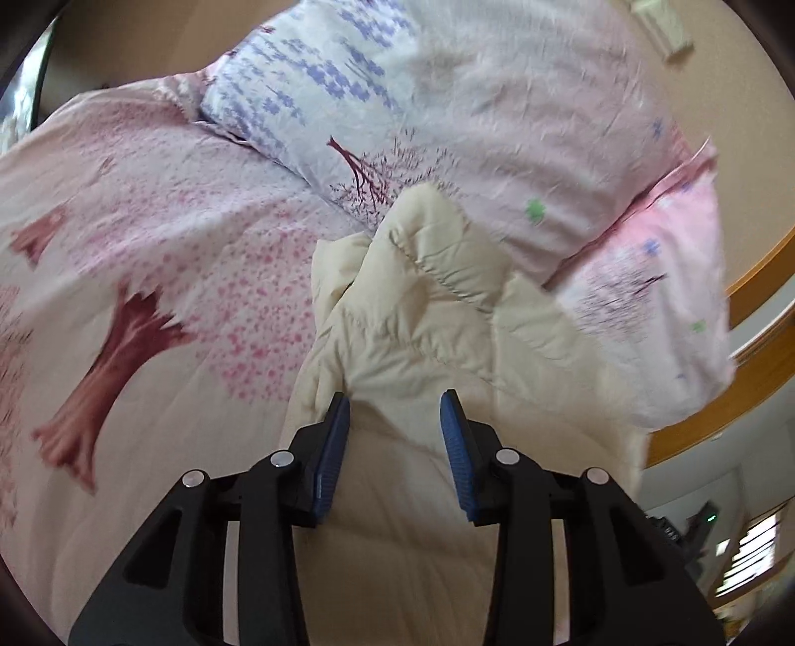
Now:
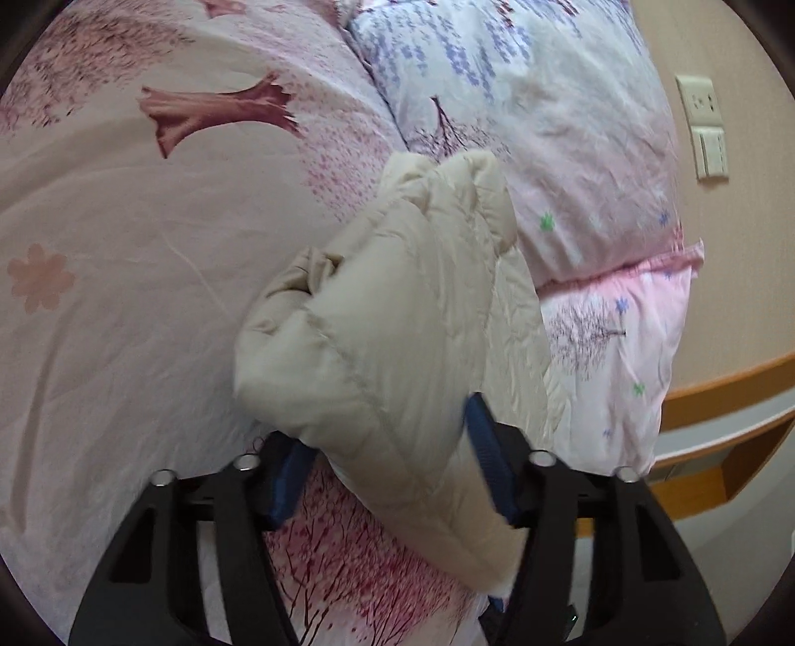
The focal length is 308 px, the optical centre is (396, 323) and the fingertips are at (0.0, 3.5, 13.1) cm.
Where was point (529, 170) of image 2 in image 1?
[486, 163]
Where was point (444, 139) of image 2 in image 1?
[369, 183]
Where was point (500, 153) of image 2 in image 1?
[441, 163]
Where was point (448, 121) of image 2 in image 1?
[362, 160]
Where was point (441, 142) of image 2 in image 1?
[368, 189]
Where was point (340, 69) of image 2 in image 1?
[211, 178]
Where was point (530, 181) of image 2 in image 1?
[493, 174]
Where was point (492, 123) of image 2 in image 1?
[412, 133]
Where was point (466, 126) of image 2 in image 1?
[385, 155]
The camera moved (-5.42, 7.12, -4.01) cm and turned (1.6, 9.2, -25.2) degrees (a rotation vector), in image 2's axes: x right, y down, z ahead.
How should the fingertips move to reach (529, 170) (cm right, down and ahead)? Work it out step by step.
Same point in image 1: (486, 163)
Lens distortion: too large to triangulate
Estimated depth ~ 26.3 cm
Right of the camera ~ 13.5 cm
Down from the camera ~ -15.6 cm
From the fingertips = (right, down, depth) - fingertips = (13.5, -15.6, 26.3) - (0.0, 3.5, 13.1) = (13.5, -19.1, 13.2) cm
Between the fingers? no
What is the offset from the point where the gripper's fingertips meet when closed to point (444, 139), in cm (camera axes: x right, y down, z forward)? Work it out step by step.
Same point in image 1: (369, 183)
Lens distortion: too large to triangulate
Estimated depth ~ 25.4 cm
Right of the camera ~ 4.6 cm
Down from the camera ~ -17.6 cm
From the fingertips = (right, down, depth) - fingertips = (4.6, -17.6, 25.4) - (0.0, 3.5, 13.1) = (4.6, -21.1, 12.3) cm
Between the fingers? no
